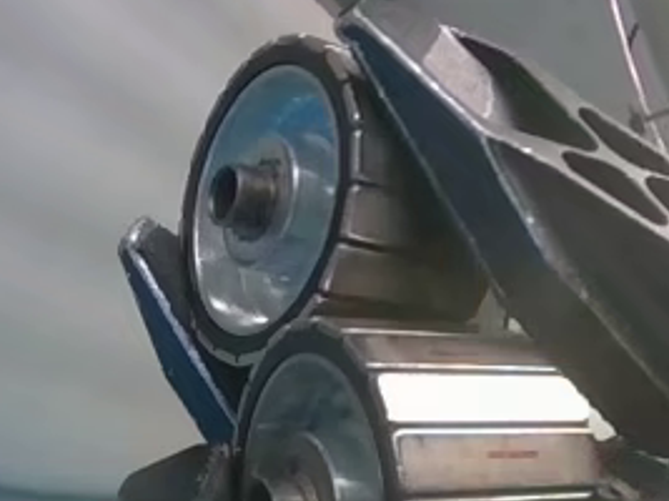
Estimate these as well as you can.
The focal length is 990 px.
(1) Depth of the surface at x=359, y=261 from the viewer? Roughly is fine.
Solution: 10 cm
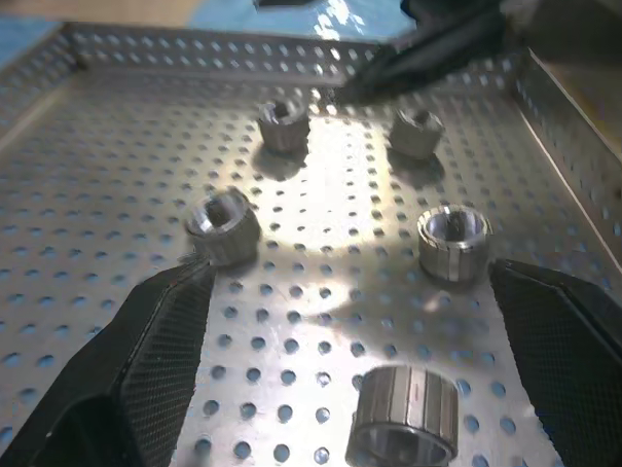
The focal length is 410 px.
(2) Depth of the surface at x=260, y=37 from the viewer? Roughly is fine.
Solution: 33 cm
